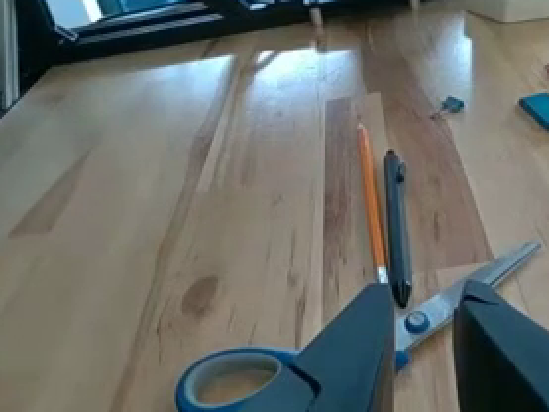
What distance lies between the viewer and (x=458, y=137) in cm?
44.2

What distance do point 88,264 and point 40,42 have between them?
458mm

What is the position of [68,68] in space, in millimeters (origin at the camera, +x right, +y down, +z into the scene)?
(-232, -158, 784)

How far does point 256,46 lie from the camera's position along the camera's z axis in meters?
0.706

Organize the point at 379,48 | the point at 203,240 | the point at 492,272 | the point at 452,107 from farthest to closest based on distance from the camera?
the point at 379,48 → the point at 452,107 → the point at 203,240 → the point at 492,272

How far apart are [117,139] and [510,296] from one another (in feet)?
1.236

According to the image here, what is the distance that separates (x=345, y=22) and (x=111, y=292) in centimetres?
44.2

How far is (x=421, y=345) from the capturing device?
0.289m

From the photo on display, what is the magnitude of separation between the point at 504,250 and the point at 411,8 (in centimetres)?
44.3

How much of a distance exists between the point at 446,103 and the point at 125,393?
0.315 meters

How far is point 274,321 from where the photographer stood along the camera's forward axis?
0.328 metres

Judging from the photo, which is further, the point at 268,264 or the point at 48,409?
the point at 268,264

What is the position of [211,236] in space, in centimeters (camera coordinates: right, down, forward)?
(-3.7, 1.9, 40.8)

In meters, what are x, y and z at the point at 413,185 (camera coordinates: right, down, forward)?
(0.089, -0.013, 0.403)

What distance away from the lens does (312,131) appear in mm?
499

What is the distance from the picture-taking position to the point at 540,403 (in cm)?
6.4

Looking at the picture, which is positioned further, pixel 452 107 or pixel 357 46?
pixel 357 46

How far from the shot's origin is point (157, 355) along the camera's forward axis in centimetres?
32.8

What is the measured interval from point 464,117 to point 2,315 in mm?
326

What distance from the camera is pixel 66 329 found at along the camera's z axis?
0.363 m

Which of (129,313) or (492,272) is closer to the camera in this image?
(492,272)

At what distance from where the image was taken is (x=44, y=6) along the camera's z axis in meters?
0.778

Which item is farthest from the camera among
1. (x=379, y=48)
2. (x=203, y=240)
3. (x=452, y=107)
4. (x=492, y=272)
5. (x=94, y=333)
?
(x=379, y=48)
